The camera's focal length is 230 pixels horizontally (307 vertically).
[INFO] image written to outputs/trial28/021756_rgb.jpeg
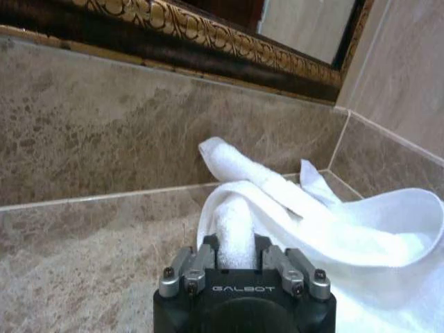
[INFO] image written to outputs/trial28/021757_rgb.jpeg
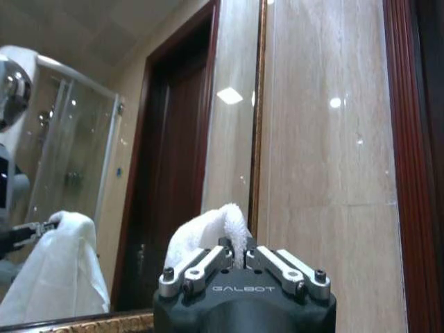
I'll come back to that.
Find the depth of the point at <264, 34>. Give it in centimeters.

81.0 centimeters.

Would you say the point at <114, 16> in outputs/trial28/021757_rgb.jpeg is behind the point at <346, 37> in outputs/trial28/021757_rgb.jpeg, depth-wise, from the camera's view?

Yes.

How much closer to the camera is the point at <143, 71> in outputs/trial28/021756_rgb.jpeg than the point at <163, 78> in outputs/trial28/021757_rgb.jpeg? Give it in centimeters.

139.6 centimeters.

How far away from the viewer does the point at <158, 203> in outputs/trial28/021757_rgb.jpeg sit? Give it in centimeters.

142.2 centimeters.

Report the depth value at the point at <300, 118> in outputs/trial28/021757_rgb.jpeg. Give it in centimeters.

79.0 centimeters.

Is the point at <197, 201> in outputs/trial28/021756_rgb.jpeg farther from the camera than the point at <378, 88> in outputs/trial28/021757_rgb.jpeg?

No.

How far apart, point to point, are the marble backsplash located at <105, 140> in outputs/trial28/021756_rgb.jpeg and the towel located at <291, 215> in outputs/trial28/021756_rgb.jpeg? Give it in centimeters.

19.0 centimeters.

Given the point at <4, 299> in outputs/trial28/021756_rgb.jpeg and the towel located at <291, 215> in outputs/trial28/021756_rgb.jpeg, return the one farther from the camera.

The towel located at <291, 215> in outputs/trial28/021756_rgb.jpeg.

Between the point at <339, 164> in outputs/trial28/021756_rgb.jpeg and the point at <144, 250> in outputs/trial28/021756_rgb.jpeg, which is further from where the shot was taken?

The point at <339, 164> in outputs/trial28/021756_rgb.jpeg.

